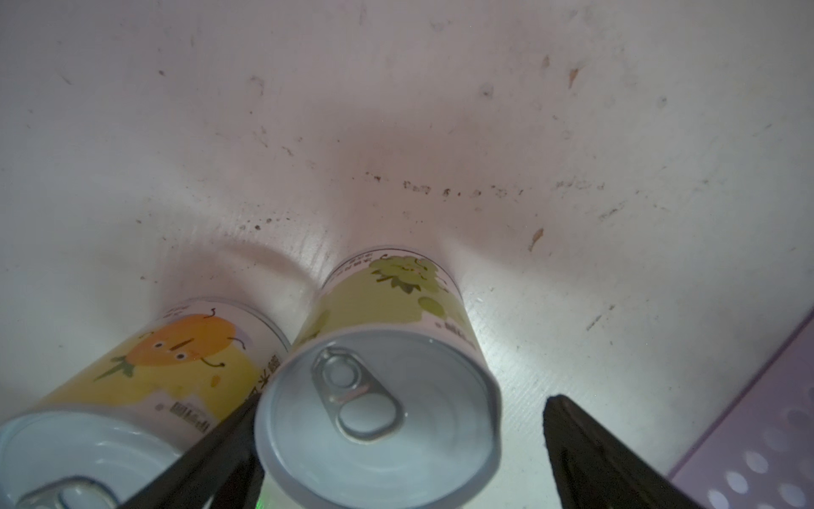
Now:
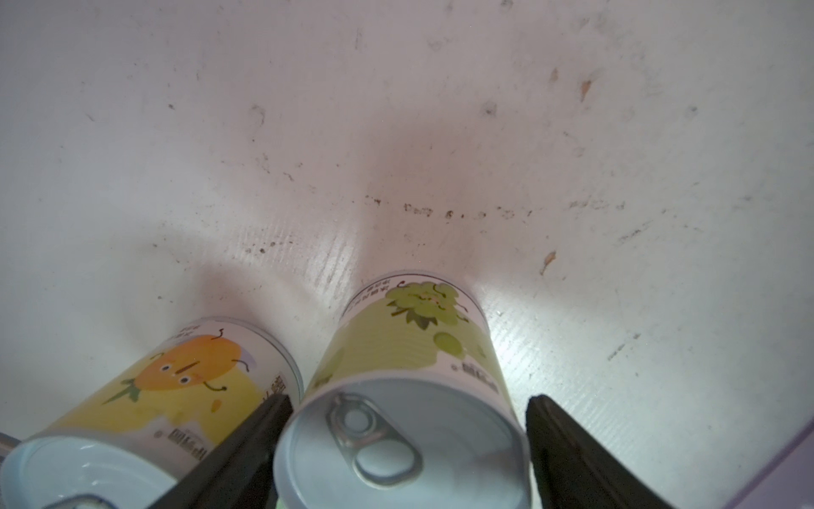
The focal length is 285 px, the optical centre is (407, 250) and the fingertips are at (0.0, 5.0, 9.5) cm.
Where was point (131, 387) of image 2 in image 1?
[123, 363]
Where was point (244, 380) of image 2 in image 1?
[241, 357]
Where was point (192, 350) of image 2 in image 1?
[185, 328]
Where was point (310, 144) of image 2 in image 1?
[311, 118]
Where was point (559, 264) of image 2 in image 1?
[546, 240]
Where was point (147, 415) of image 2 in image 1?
[145, 389]
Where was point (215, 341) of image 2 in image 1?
[208, 320]
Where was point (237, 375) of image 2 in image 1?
[234, 352]
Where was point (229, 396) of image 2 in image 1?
[228, 372]
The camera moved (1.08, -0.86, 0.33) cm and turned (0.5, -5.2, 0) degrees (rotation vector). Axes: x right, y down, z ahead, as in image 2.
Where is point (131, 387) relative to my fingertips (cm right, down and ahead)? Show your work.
Match in image 1: (123, 363)
Lens distortion: small
Without the rotation = (123, 363) rotated by (-0.5, 5.2, 0) degrees = (170, 357)
Parallax in x = 170 - 131 = 39 px
Pixels from centre = 170 - 407 = -237 px
Depth = (focal length × move right - pixels from centre × move ahead) / parallax = (285 × 1.08 - (-237) × 0.33) / 39 = (307.8 - (-78.21)) / 39 = 386.01 / 39 = 9.9 cm
Right of the camera ≈ -9.6 cm
Down from the camera ≈ 4.5 cm
From the fingertips = (right, down, depth) - fingertips = (-9.6, 4.5, 9.9) - (0.0, 5.0, 9.5) = (-9.6, -0.5, 0.4) cm
Between the fingers? no
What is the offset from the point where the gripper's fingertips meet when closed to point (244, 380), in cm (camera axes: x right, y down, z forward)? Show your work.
Match in image 1: (241, 357)
Lens distortion: small
Without the rotation = (241, 357) rotated by (-0.5, 5.2, 0) degrees = (274, 355)
Parallax in x = 274 - 244 = 30 px
Pixels from centre = 274 - 407 = -133 px
Depth = (focal length × move right - pixels from centre × move ahead) / parallax = (285 × 1.08 - (-133) × 0.33) / 30 = (307.8 - (-43.89)) / 30 = 351.69 / 30 = 11.7 cm
Right of the camera ≈ -6.7 cm
Down from the camera ≈ 5.0 cm
From the fingertips = (right, down, depth) - fingertips = (-6.7, 5.0, 11.7) - (0.0, 5.0, 9.5) = (-6.7, 0.0, 2.2) cm
Between the fingers? no
